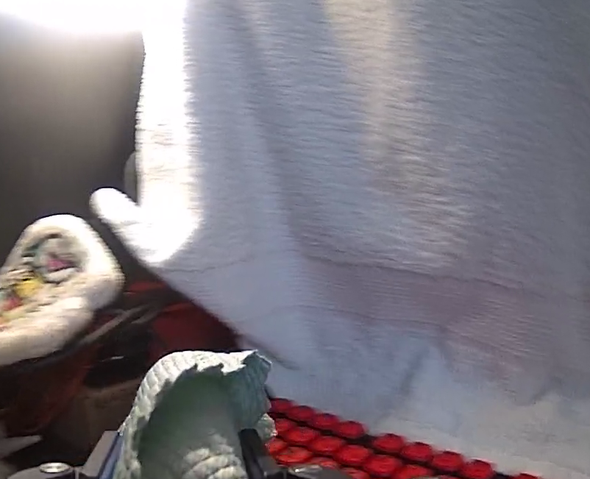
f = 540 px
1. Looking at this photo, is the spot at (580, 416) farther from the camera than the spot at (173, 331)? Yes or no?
No.
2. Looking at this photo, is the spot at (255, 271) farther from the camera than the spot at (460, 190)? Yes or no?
Yes.
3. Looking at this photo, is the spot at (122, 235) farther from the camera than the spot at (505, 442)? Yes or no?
Yes.
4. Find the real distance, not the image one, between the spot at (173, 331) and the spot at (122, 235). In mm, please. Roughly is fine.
78
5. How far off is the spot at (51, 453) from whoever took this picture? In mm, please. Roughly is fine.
314
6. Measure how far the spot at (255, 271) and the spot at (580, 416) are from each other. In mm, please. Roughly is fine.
225
